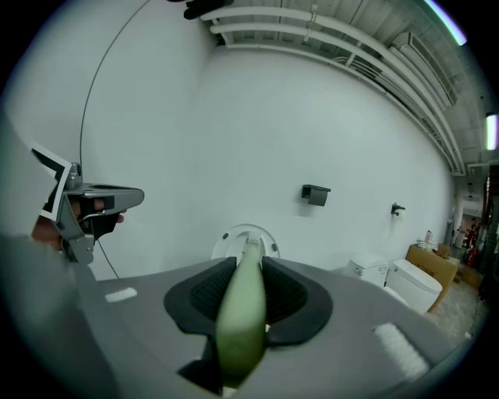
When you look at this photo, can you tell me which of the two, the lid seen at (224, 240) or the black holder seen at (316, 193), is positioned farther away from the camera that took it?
The black holder is more distant.
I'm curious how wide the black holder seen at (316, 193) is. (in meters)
The black holder seen at (316, 193): about 0.126 m.
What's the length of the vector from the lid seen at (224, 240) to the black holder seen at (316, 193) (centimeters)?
Somewhere around 64.1 cm.
